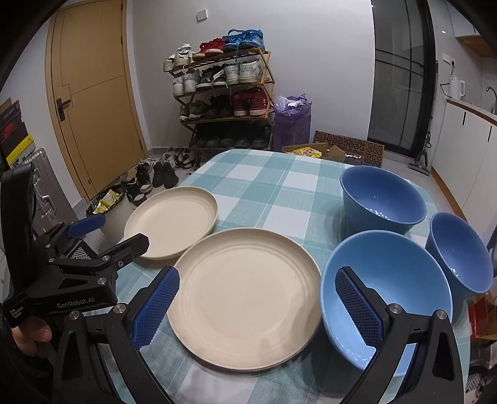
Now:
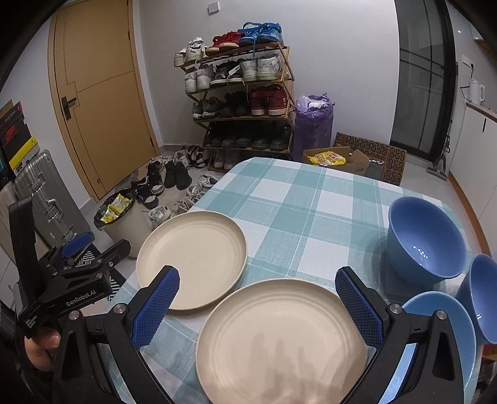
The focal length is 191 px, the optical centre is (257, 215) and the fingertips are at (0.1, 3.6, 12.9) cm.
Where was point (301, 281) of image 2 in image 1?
[263, 231]
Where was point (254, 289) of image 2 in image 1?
[221, 237]
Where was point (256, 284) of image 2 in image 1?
[223, 232]
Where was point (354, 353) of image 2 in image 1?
[314, 296]
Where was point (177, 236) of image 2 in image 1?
[159, 210]
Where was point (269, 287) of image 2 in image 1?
[236, 237]
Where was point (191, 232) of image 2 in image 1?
[171, 205]
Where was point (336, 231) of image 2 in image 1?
[299, 200]
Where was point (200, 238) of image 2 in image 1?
[179, 208]
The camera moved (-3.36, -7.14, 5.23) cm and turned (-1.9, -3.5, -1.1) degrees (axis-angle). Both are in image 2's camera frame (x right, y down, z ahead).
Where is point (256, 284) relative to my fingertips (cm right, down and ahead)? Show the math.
In image 1: (223, 232)
Lens distortion: small
With the camera's turn undone = (223, 232) rotated by (1.9, 3.5, 1.1) degrees = (235, 225)
Shift in y = 225 - 284 = -59 px
Pixels from centre = 225 - 215 = 10 px
Depth = (focal length * move down - pixels from centre * move ahead) / shift = (191 * (-7.14) - 10 * 5.23) / (-59) = (-1363.74 - 52.3) / (-59) = -1416.04 / (-59) = 24.0 cm
Right of the camera ~ -0.2 cm
Down from the camera ~ 9.1 cm
Offset = (right, down, depth) - fingertips = (-0.2, 9.1, 24.0) - (0.1, 3.6, 12.9) = (-0.3, 5.5, 11.1) cm
Between the fingers? no
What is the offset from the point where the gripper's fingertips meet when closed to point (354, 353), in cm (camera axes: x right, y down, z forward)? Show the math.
In image 1: (314, 296)
Lens distortion: too large to triangulate
Depth by eye ~ 15.6 cm
Right of the camera ~ 11.3 cm
Down from the camera ~ 16.1 cm
Offset = (right, down, depth) - fingertips = (11.3, 16.1, 15.6) - (0.1, 3.6, 12.9) = (11.2, 12.5, 2.7) cm
Between the fingers? no
